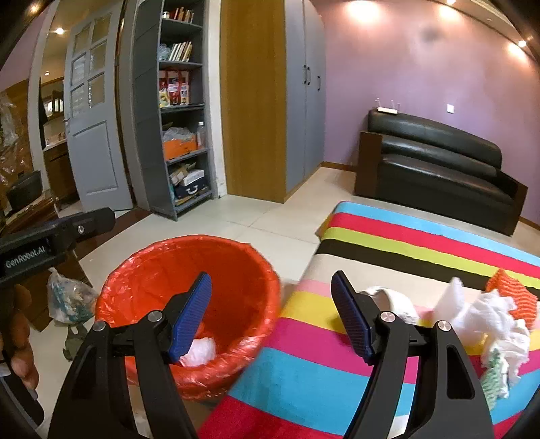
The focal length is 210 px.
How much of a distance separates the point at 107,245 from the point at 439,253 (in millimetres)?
1565

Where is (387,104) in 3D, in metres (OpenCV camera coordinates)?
(1.250, -1.291, 1.731)

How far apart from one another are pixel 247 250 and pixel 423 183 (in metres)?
1.616

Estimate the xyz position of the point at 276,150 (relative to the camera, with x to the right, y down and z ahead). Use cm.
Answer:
(2.9, -48.4, 133.4)

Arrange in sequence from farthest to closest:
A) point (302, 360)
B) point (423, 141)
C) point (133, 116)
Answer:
1. point (423, 141)
2. point (133, 116)
3. point (302, 360)

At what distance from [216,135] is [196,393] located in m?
1.530

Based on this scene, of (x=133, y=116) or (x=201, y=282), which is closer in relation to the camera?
(x=201, y=282)

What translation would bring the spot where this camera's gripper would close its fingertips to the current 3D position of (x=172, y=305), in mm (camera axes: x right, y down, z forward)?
(-46, 1, -47)

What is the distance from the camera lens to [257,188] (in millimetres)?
1538

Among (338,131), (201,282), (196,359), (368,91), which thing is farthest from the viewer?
(338,131)

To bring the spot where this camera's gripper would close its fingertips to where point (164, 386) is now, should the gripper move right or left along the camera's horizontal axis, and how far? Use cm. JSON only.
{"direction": "left", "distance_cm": 3.2}

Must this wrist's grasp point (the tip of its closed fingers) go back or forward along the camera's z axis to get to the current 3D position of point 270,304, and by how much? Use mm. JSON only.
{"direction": "forward", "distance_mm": 102}

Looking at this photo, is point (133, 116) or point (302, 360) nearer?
point (302, 360)

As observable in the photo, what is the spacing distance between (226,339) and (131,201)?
1.605m

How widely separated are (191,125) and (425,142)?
7.020 ft

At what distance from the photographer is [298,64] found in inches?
45.87

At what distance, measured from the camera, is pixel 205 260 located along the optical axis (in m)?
0.362

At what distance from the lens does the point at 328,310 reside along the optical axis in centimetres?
22.1

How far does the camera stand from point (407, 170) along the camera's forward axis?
1332 mm

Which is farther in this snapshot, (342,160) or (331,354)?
(342,160)

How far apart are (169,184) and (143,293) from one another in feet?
3.394

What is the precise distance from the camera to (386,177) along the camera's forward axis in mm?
1449

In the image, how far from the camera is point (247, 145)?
1.409m

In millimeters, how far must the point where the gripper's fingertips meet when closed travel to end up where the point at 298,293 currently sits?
135

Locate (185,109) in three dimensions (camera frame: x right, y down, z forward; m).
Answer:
(-0.562, -0.743, 1.132)

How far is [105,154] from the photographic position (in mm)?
1239

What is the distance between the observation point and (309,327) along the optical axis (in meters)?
0.204
